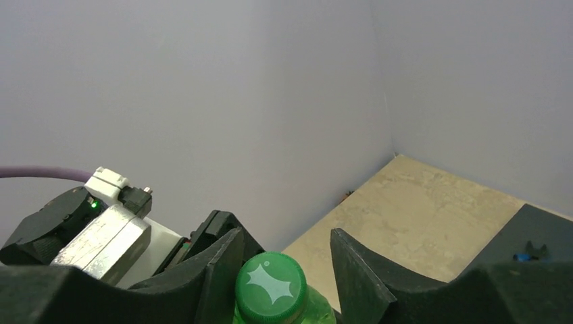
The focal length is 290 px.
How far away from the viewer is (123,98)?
0.511 m

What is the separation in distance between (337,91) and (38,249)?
26.19 inches

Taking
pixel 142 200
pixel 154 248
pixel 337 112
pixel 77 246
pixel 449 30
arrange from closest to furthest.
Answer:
1. pixel 77 246
2. pixel 142 200
3. pixel 154 248
4. pixel 449 30
5. pixel 337 112

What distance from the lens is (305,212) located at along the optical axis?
82.3 centimetres

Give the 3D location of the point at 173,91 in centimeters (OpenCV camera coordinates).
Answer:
(-22.1, -13.9, 54.8)

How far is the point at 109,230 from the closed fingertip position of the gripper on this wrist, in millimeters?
94

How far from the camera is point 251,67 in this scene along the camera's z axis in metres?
0.610

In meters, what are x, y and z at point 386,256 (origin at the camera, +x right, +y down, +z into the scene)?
(0.219, 0.210, 0.673)

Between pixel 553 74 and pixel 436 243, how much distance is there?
386 millimetres

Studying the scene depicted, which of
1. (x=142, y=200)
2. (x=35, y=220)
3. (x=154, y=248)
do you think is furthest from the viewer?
(x=35, y=220)

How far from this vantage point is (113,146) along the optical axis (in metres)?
0.526

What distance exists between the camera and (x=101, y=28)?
0.461 meters

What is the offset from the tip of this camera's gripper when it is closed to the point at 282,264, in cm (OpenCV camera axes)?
(-0.1, 0.3, -3.1)

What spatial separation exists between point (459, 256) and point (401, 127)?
15.33 inches

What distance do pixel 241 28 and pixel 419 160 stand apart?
2.035 ft

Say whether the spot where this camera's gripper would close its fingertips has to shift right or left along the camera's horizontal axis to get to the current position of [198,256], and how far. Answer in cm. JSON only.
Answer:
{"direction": "left", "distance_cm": 2.9}

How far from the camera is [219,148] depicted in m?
0.633

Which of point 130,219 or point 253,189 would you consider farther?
point 253,189

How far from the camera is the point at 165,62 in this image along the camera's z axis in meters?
0.525

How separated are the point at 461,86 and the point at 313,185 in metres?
0.423

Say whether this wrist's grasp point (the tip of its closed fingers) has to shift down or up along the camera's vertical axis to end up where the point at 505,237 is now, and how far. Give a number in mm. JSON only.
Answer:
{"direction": "down", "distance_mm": 105}

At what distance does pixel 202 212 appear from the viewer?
2.166 ft

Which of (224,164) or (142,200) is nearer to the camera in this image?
(142,200)

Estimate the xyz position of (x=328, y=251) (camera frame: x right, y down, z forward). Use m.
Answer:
(0.091, 0.217, 0.736)

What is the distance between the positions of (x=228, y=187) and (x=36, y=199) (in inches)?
13.48

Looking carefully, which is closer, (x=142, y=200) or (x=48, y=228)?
(x=142, y=200)

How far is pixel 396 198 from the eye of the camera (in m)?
0.790
